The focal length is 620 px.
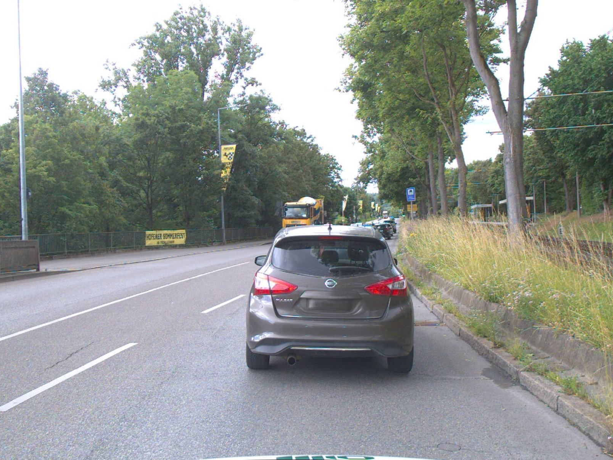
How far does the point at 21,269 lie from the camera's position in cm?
1810

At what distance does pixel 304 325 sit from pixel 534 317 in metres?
2.83

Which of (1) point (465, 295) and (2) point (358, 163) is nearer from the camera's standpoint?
(1) point (465, 295)

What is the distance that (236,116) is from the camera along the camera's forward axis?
2183 inches

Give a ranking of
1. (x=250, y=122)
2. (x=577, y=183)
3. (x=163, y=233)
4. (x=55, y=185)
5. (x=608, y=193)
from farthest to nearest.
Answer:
1. (x=250, y=122)
2. (x=577, y=183)
3. (x=608, y=193)
4. (x=163, y=233)
5. (x=55, y=185)

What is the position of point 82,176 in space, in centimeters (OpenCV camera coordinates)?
(-1224, -279, 3351)

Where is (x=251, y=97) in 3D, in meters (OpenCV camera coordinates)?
(-5.72, -12.97, 63.59)

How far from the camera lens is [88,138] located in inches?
1359

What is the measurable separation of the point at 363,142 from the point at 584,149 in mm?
17878

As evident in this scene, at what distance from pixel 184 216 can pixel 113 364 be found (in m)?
41.5

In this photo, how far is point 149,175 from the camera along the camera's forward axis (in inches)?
1752

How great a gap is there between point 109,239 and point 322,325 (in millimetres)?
39150

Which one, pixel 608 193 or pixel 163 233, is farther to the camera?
pixel 608 193

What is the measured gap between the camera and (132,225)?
153 ft

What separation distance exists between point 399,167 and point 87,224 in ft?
78.1

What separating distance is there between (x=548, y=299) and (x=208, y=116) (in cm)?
4798

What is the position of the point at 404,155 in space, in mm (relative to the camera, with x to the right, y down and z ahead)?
(7280, -5348, 46387)

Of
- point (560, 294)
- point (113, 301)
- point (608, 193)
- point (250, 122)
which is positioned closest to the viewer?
point (560, 294)

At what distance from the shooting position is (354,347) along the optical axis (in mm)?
5945

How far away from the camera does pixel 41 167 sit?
3039 cm

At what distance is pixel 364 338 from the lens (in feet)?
19.5

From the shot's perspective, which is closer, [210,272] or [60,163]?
[210,272]

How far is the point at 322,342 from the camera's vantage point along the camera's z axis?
233 inches
